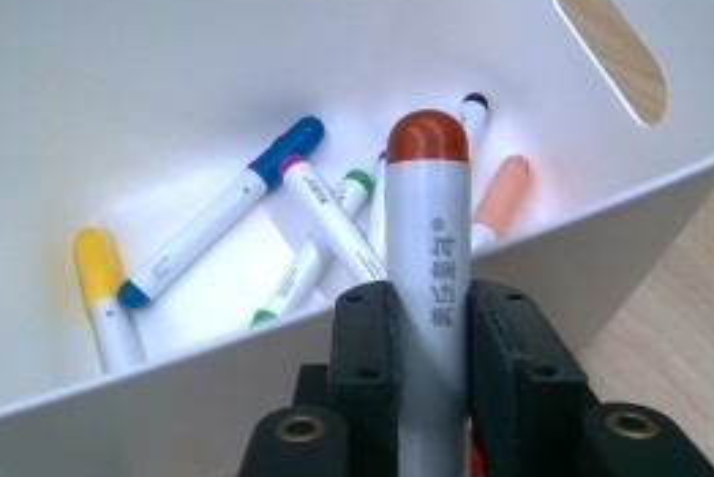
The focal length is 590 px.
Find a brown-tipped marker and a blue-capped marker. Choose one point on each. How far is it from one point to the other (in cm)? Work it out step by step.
Brown-tipped marker: pixel (429, 137), depth ≈ 10.3 cm
Blue-capped marker: pixel (260, 178), depth ≈ 29.7 cm
Offset across the image ≈ 7.3 cm
Depth offset = 29.7 - 10.3 = 19.4 cm
Total distance = √(offset across the image² + depth offset²) = √(7.3² + 19.4²) = 20.7 cm
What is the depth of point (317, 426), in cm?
7.2
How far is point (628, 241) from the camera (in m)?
0.16
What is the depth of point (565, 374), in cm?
7.6
